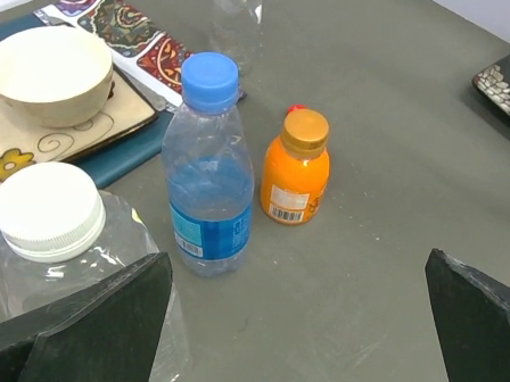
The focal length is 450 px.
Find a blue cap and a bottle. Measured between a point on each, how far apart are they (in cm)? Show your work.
Blue cap: pixel (208, 73), depth ≈ 24.7 cm
Bottle: pixel (208, 167), depth ≈ 28.5 cm
Gap in the image plane ≈ 5.0 cm
Depth gap = 28.5 - 24.7 = 3.8 cm
Distance = √(gap in the image plane² + depth gap²) = √(5.0² + 3.8²) = 6.3 cm
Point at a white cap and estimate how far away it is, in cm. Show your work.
Position in the image: (49, 215)
Edges: (25, 169), (74, 256)
Span in the image = √((74 - 25)² + (256 - 169)²) = 100 px
Real span ≈ 4.2 cm
Distance = focal length × real span / span in the image = 450 × 4.2 / 100 = 18.9 cm
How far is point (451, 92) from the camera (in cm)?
61.6
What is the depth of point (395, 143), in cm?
54.6
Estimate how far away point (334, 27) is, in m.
0.67
